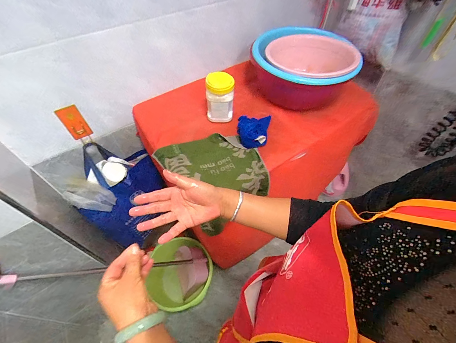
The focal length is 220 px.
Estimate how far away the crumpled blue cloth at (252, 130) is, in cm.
73.2
